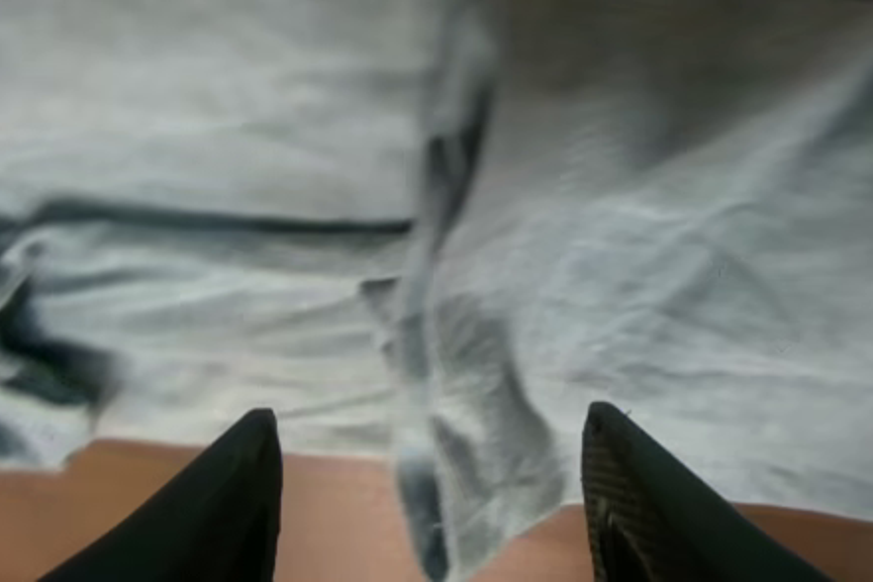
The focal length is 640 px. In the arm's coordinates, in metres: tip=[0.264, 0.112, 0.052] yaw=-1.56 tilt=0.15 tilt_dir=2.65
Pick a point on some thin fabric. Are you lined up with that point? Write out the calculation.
Thin fabric: at (418, 159)
Spot straight below the gripper: (446, 258)
Offset right in the image: about -0.007 m
Offset up in the image: about 0.016 m
Image right, in the arm's axes = (cos(yaw), sin(yaw)) = (cos(-1.56), sin(-1.56)) = (0.011, -1.000)
Image up, in the arm's axes = (-sin(yaw), cos(yaw)) = (1.000, 0.011)
Move = offset right * image right + offset up * image up = -0.007 * (0.011, -1.000) + 0.016 * (1.000, 0.011) = (0.016, 0.007) m
New position = tip + move = (0.264, 0.112) + (0.016, 0.007) = (0.280, 0.119) m
Distance to move = sqrt(0.016^2 + 0.007^2) = 0.017 m
Lined up (within 0.02 m)? 0.017 < 0.02, so yes
